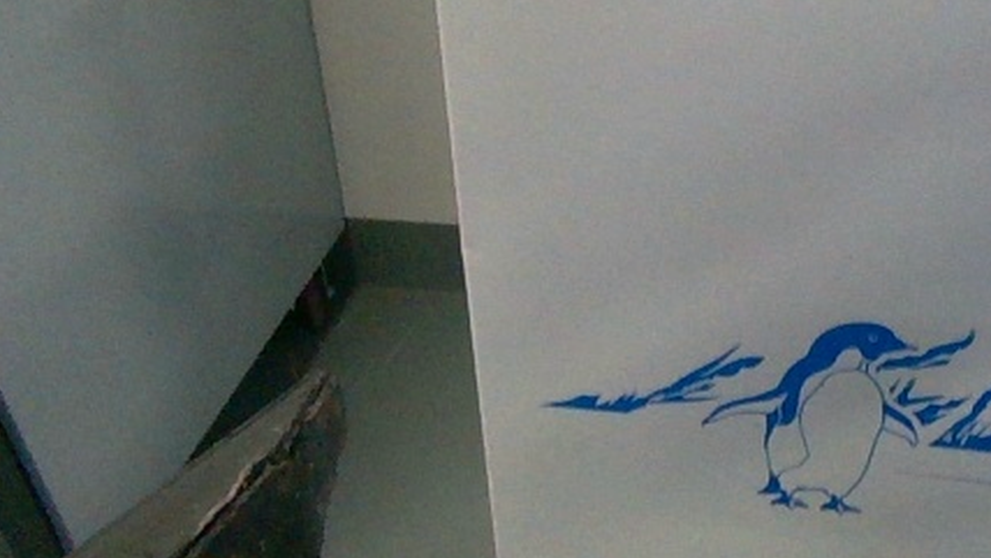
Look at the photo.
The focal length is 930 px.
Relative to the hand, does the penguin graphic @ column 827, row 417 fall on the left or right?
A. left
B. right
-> B.
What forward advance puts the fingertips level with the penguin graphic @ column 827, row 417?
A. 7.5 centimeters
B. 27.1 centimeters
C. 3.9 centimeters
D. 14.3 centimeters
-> B.
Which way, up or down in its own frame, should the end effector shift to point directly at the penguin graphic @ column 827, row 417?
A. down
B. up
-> A.
